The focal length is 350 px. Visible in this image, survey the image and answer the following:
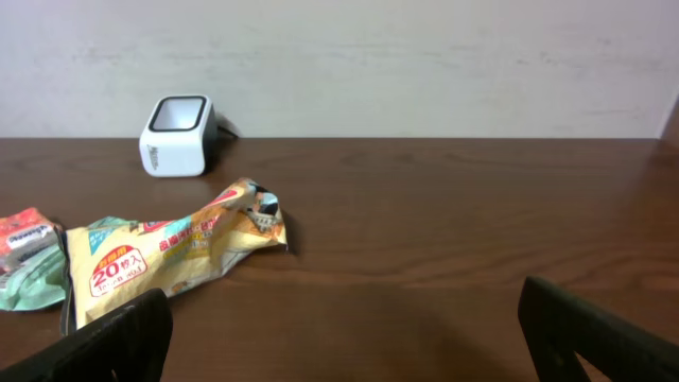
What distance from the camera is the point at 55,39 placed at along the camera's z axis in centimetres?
55.3

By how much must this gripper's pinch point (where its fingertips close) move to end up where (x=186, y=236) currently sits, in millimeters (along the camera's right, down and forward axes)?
(-119, 2, 178)

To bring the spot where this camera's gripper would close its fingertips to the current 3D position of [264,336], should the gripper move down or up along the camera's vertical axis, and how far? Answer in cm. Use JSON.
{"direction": "down", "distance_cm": 8.4}

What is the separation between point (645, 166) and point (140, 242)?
67.2 centimetres

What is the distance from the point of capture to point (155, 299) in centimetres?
8.7

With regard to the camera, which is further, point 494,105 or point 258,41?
point 494,105

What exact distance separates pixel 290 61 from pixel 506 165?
379 mm

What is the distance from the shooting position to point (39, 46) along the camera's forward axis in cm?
55.8

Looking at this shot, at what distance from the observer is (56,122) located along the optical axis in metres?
0.625

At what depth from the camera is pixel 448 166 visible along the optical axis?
0.524m

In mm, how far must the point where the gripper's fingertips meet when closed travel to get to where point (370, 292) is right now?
229

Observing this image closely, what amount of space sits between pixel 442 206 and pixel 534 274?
0.132m

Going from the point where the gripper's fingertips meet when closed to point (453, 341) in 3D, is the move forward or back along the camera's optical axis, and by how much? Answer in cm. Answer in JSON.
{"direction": "forward", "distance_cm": 17.6}

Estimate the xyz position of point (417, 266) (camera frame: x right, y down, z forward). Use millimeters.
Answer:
(80, 77, 341)

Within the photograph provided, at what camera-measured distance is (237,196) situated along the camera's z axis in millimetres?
303

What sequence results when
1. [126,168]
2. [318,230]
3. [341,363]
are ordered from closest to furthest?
[341,363] < [318,230] < [126,168]

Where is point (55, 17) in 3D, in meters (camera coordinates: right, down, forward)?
(-0.441, -0.270, 0.536)

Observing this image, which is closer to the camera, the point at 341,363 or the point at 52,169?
the point at 341,363

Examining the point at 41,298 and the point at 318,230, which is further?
the point at 318,230

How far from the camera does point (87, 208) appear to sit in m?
0.438

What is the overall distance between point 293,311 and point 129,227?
150 millimetres

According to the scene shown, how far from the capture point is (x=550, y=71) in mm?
561

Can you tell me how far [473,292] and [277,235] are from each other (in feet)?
0.615

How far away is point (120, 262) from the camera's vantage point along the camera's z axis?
249mm

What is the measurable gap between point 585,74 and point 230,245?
61.2 centimetres

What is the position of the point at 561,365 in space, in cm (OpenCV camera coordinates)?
(5.4, 4.2, 8.1)

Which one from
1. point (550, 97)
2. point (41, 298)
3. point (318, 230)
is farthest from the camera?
point (550, 97)
